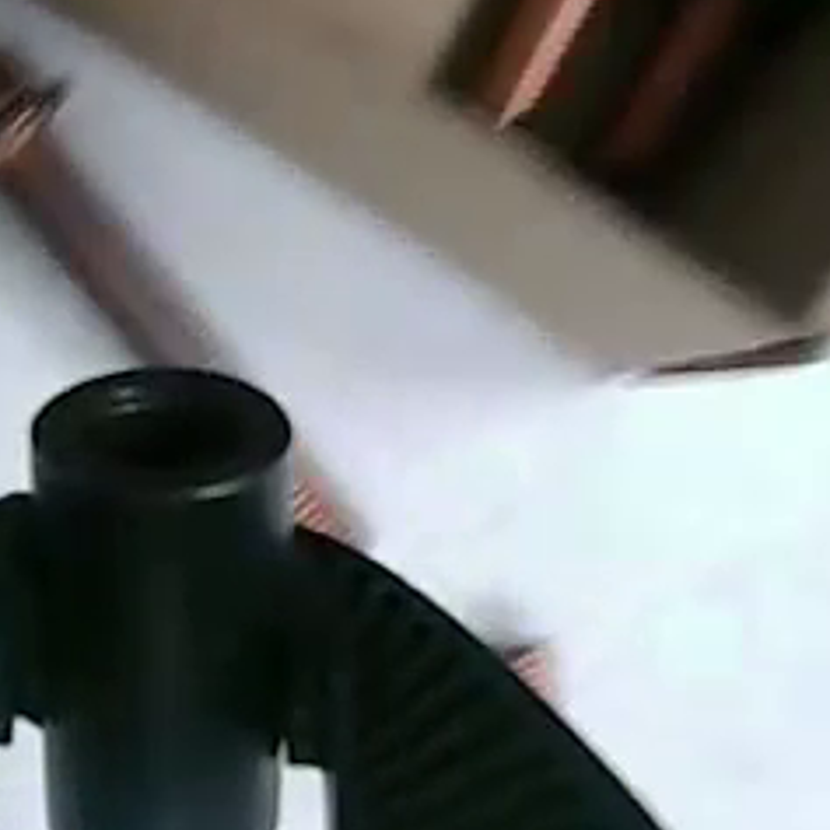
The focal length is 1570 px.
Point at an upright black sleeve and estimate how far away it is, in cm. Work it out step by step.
Location: (159, 530)
Endpoints: (29, 630), (292, 630)
Size in pixels = 292 − 29 = 263 px
Physical size ≈ 2.1 cm
Distance from the camera = focal length × physical size ÷ size in pixels = 1570 × 2.1 ÷ 263 = 12.5 cm
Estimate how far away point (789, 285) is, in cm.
14.9
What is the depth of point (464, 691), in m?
0.112
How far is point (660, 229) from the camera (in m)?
0.188
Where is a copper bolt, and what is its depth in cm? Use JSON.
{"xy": [64, 215], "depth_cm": 18.3}
